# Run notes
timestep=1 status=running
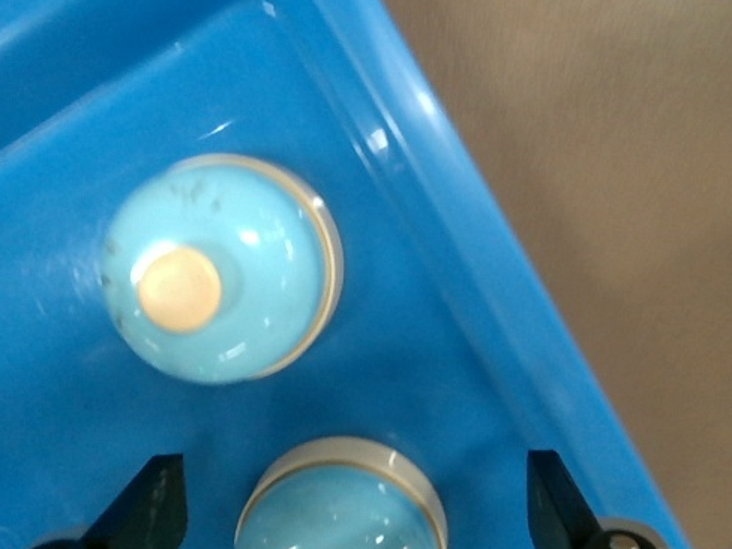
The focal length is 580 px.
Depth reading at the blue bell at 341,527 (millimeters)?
152mm, roughly.
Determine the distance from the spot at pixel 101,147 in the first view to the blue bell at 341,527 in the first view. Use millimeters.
That's roughly 130mm.
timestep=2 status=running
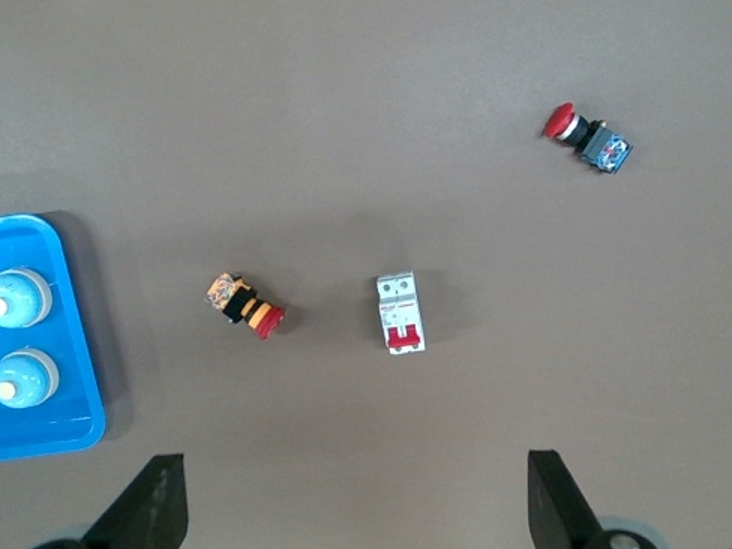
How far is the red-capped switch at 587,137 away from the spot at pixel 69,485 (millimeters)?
Estimated: 693mm.
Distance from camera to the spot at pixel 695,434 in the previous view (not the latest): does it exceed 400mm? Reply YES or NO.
NO.
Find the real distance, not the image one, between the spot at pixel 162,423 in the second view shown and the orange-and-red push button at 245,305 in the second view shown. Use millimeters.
Close to 187mm.
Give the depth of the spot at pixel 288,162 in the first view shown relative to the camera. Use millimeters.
It's roughly 173mm from the lens.
